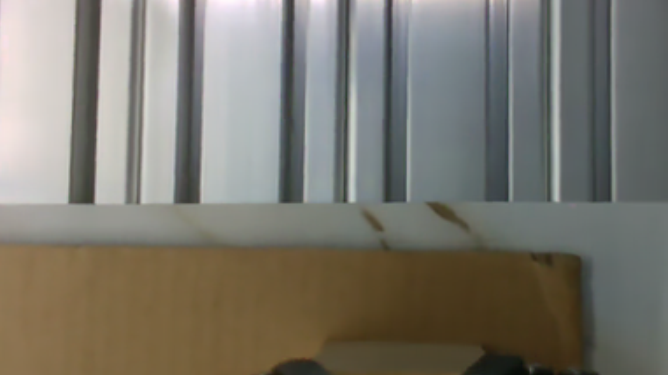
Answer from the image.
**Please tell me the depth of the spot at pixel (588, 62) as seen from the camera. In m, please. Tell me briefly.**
It's 0.298 metres away.

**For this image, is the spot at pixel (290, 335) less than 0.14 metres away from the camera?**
Nope.

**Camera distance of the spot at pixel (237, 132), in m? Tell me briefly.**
The depth is 0.310 metres.

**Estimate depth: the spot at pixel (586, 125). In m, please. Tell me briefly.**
It's roughly 0.297 metres from the lens.

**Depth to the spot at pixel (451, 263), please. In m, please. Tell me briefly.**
It's roughly 0.294 metres from the lens.

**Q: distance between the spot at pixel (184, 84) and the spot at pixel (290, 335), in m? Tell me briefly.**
approx 0.104 metres

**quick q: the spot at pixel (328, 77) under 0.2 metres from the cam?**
Nope.

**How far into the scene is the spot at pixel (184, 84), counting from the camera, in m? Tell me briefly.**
That's 0.313 metres.

